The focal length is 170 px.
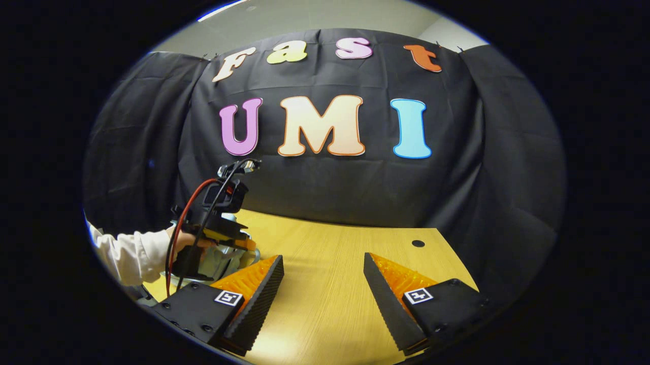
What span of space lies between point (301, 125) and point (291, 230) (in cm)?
50.6

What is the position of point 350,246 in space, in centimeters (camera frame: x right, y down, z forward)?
(9.1, 24.2, 54.3)

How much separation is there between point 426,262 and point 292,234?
51.9 cm

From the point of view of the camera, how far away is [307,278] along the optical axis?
0.383 metres

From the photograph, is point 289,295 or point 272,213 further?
point 272,213

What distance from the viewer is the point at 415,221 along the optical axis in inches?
25.21

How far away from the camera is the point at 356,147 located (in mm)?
620

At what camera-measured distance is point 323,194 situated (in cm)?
68.1

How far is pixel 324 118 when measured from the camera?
2.055ft

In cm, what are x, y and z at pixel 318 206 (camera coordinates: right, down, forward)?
(-2.9, 9.4, 70.0)

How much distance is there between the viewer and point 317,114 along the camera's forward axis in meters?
0.628

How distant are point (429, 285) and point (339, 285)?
14.23 inches

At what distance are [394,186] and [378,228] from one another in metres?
0.217

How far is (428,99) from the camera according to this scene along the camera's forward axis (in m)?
0.523

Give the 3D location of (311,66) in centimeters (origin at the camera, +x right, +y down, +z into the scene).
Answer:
(-7.2, -71.6, 60.8)

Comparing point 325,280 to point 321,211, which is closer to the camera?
point 325,280

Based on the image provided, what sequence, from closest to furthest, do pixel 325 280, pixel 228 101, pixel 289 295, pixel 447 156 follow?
1. pixel 289 295
2. pixel 325 280
3. pixel 447 156
4. pixel 228 101

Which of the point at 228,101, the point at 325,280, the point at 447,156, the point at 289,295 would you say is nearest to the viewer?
the point at 289,295

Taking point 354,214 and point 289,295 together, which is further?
point 354,214

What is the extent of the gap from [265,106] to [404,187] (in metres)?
0.764

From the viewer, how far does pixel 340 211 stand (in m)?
0.688

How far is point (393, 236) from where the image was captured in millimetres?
588

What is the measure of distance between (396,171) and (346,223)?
1.104 ft
